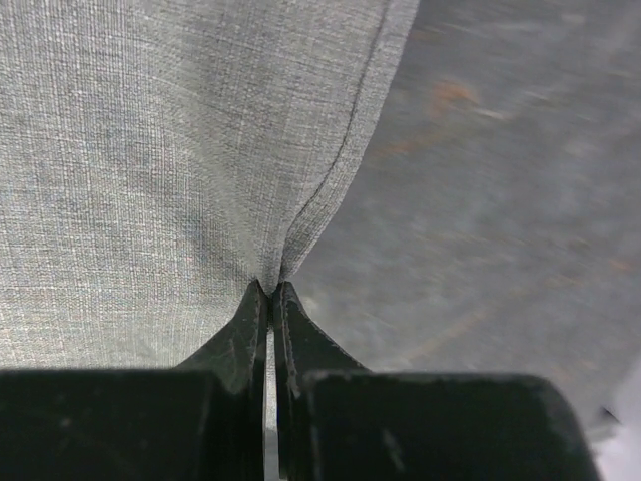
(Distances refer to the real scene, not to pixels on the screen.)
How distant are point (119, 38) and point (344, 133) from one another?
0.077m

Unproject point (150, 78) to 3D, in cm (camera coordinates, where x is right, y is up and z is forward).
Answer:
(-4.9, 4.7, 12.1)

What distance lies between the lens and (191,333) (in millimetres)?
172

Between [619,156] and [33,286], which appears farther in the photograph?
[619,156]

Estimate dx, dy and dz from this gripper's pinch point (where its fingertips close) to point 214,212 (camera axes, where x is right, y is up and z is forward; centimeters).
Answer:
(-2.1, 2.7, 0.1)

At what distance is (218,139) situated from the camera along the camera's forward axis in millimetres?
138

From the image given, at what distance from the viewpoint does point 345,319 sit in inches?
8.33

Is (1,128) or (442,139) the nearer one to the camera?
(1,128)

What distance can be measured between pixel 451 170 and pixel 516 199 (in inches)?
1.79

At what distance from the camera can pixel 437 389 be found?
0.112 feet

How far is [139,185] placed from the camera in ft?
0.442

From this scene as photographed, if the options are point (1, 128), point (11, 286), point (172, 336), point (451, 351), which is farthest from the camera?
point (451, 351)

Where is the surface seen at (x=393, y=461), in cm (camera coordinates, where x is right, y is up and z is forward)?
(0.5, -1.5, 3.1)

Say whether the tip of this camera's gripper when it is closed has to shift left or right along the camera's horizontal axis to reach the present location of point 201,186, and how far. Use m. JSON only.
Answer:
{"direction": "left", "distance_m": 0.023}

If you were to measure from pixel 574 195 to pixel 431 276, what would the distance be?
0.268ft

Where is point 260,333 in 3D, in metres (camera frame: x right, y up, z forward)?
(-0.014, -0.021, 0.099)

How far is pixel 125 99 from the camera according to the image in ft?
0.396

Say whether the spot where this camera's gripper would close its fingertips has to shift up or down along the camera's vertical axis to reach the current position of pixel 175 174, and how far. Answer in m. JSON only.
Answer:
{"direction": "up", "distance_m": 0.039}

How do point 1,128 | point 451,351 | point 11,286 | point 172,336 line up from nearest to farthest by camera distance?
1. point 1,128
2. point 11,286
3. point 172,336
4. point 451,351

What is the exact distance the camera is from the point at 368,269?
0.654 feet

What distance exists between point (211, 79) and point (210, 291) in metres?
0.078

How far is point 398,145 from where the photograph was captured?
6.71 inches

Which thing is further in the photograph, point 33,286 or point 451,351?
point 451,351

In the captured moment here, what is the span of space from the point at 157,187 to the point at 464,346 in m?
0.202

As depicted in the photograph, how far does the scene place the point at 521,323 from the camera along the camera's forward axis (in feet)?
0.893

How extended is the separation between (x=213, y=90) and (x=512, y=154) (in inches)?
5.22

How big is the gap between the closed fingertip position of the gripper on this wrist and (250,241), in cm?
2.3
